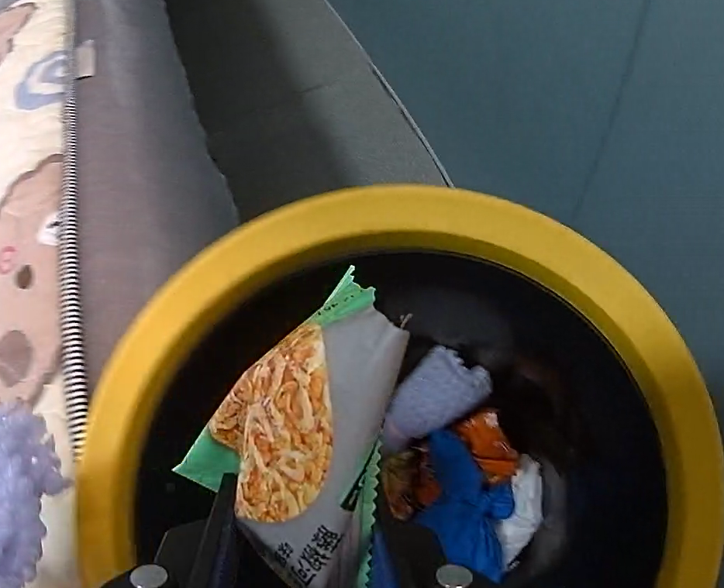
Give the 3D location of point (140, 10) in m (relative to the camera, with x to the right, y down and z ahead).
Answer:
(-0.293, -0.422, 0.541)

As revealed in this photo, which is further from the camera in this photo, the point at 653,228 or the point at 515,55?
the point at 515,55

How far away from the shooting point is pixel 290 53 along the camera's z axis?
1.01 m

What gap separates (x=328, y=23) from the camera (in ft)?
3.34

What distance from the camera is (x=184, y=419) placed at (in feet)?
0.69

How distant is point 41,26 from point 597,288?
1.947 ft

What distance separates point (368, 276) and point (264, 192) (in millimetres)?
715

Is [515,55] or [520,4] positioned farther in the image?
[515,55]

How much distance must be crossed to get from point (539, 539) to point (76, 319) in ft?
1.18

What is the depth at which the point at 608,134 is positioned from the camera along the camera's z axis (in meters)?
0.29

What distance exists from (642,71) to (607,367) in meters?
0.17

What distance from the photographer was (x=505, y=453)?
12.94 inches

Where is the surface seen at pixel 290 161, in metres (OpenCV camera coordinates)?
(-0.133, -0.260, 0.896)

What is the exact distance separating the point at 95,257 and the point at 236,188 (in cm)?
64.3

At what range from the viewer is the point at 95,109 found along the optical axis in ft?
1.19

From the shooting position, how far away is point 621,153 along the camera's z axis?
11.22 inches

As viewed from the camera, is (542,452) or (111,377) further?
(542,452)

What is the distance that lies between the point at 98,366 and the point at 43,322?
49 millimetres

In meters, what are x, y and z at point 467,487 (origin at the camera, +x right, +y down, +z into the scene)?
(0.082, 0.140, 0.328)

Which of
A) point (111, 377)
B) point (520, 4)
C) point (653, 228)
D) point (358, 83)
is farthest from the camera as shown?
point (358, 83)

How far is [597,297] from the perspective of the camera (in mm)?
172

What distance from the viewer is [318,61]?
3.203ft

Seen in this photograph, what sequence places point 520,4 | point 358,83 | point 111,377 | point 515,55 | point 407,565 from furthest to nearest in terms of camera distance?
point 358,83, point 515,55, point 520,4, point 111,377, point 407,565
